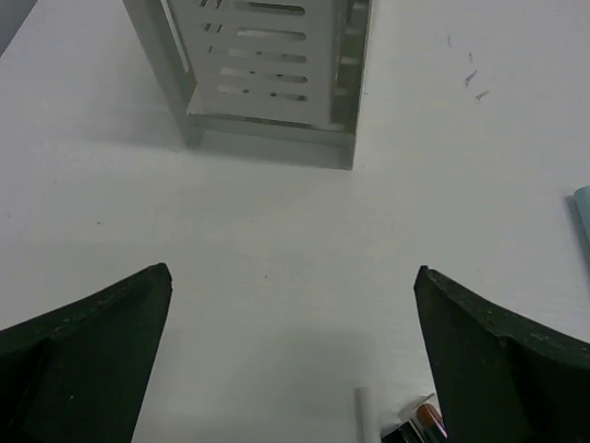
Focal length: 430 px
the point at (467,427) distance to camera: 10 centimetres.
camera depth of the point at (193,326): 22 centimetres.
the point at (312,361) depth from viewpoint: 21 centimetres.
